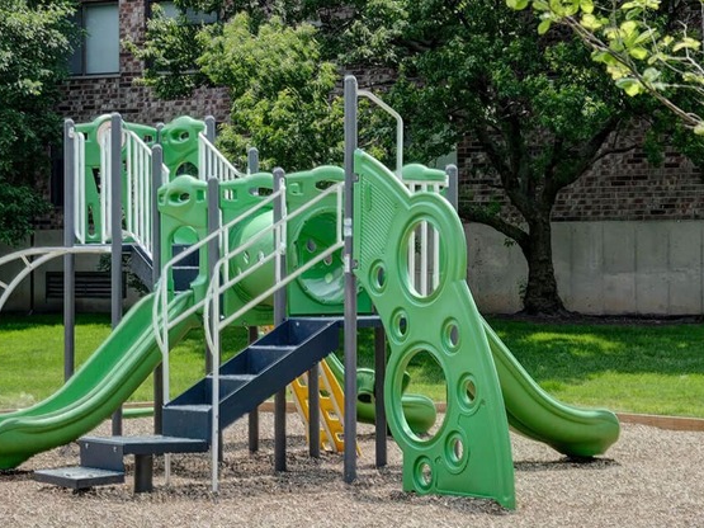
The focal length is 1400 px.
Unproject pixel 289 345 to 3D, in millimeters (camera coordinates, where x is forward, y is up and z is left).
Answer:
(8973, -525, 399)

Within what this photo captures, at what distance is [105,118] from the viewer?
427 inches

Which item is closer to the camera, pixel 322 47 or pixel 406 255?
pixel 406 255

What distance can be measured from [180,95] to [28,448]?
1319cm

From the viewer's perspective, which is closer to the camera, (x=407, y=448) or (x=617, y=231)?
(x=407, y=448)

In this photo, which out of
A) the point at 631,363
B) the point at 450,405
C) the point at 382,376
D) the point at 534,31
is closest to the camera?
the point at 450,405

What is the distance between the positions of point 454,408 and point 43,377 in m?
9.57

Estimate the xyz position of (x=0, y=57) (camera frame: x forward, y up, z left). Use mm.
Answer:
(22930, 3387, 5773)

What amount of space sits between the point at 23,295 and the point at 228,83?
9.20 metres

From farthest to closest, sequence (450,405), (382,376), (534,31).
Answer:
(534,31) → (382,376) → (450,405)

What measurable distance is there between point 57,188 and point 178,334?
17061 mm

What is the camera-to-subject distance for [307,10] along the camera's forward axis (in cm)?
2020

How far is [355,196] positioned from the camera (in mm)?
8782

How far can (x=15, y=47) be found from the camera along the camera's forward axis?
23.6 metres

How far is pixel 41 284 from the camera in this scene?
2579 centimetres

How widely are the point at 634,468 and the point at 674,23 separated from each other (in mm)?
10873

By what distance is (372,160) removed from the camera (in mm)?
8713

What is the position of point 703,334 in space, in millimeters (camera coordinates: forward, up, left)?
(18639, -936, -4670)

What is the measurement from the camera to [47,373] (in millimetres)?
16919

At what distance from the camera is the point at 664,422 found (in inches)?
482

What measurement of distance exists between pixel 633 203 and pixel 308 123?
22.1 feet

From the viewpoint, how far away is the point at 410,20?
19.3m
